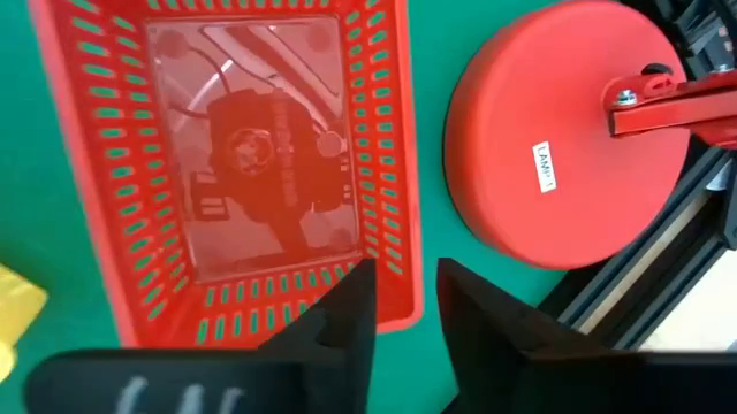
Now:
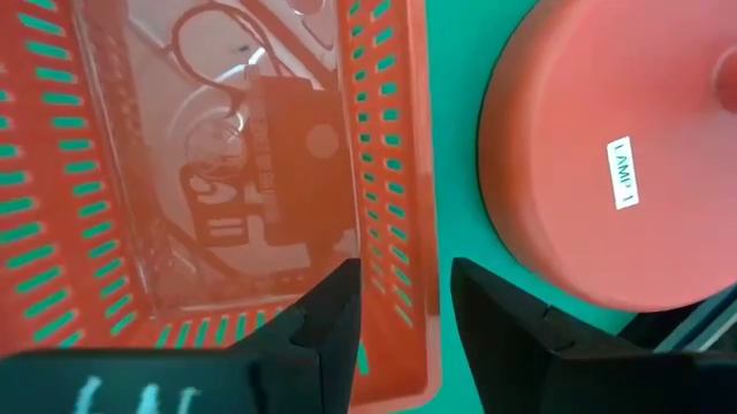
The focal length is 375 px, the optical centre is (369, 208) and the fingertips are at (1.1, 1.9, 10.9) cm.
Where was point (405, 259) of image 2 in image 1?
[396, 226]
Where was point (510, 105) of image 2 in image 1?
[466, 117]
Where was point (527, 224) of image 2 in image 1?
[479, 204]
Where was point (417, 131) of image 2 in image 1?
[406, 133]
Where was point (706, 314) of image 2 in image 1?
[610, 271]
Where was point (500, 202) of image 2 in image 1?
[460, 188]
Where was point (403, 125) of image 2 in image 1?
[395, 133]
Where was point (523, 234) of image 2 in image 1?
[476, 212]
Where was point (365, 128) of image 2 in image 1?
[364, 135]
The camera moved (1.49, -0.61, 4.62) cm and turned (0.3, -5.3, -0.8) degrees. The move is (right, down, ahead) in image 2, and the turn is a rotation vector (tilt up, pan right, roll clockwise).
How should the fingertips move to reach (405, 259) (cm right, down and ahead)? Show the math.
Same point in image 1: (396, 226)
Lens distortion: small
Corrected for the turn = (396, 226) rotated by (-0.3, 5.3, 0.8) degrees = (431, 229)
Parallax in y = 229 - 259 = -30 px
Pixels from centre = 229 - 208 = 21 px
Depth = (focal length · move down - pixels from centre · move ahead) / parallax = (375 · (-0.61) - 21 · 4.62) / (-30) = (-228.75 - 97.02) / (-30) = -325.77 / (-30) = 10.9 cm
Right of the camera = (x - centre x) · depth / focal length = (405 - 369) · 10.9 / 375 = 1.0 cm
Down from the camera = (y - centre y) · depth / focal length = (259 - 208) · 10.9 / 375 = 1.5 cm
Offset = (right, down, depth) - fingertips = (1.0, 1.5, 10.9) - (1.1, 1.9, 10.9) = (-0.1, -0.4, 0.0) cm
If I closed now, would that point be between the fingertips? yes
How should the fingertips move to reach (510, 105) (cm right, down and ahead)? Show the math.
Same point in image 1: (466, 117)
Lens distortion: small
Corrected for the turn = (466, 117) rotated by (-0.3, 5.3, 0.8) degrees = (505, 118)
Parallax in y = 118 - 105 = 13 px
Pixels from centre = 118 - 208 = -90 px
Depth = (focal length · move down - pixels from centre · move ahead) / parallax = (375 · (-0.61) - (-90) · 4.62) / 13 = (-228.75 - (-415.8)) / 13 = 187.05 / 13 = 14.4 cm
Right of the camera = (x - centre x) · depth / focal length = (510 - 369) · 14.4 / 375 = 5.4 cm
Down from the camera = (y - centre y) · depth / focal length = (105 - 208) · 14.4 / 375 = -4.0 cm
Offset = (right, down, depth) - fingertips = (5.4, -4.0, 14.4) - (1.1, 1.9, 10.9) = (4.3, -5.9, 3.5) cm
If I closed now, would that point be between the fingertips? no
